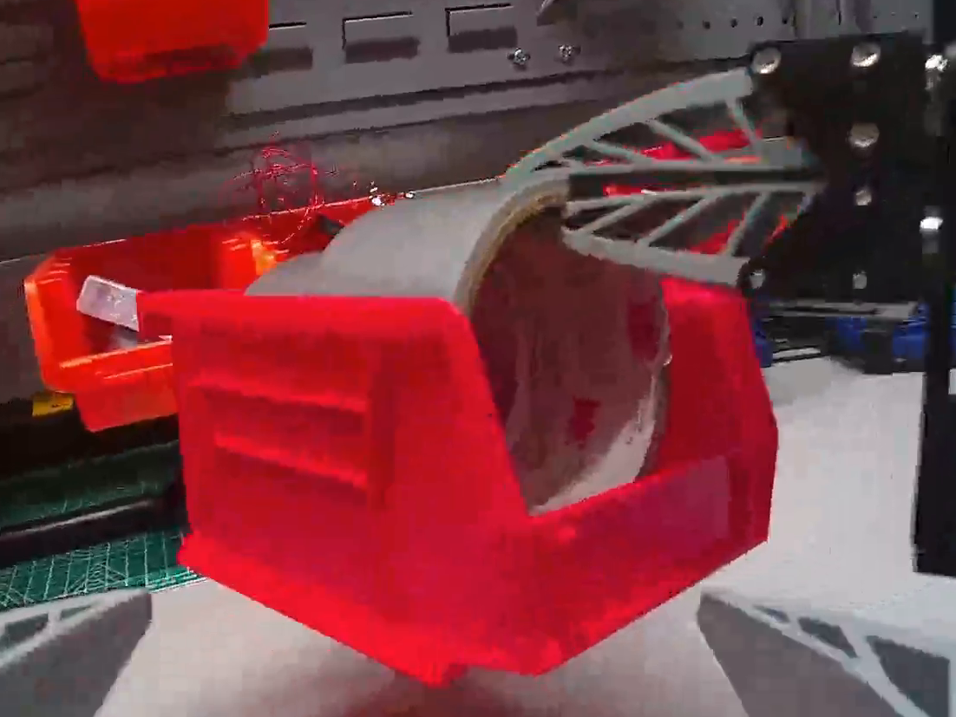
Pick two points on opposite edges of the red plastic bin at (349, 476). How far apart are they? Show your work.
Real size ≈ 6.7 cm
Edge pixels: (458, 310), (465, 668)
Size in pixels = √((465 - 458)² + (668 - 310)²) = 358 px
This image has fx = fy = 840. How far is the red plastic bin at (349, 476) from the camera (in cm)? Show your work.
Distance from the camera = focal length · real size / size in pixels = 840 · 6.7 / 358 = 15.7 cm
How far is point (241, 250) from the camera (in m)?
0.398
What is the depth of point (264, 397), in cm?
18.9
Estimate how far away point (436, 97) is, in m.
0.572
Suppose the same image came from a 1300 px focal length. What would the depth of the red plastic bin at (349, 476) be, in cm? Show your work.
Distance from the camera = focal length · real size / size in pixels = 1300 · 6.7 / 358 = 24.3 cm
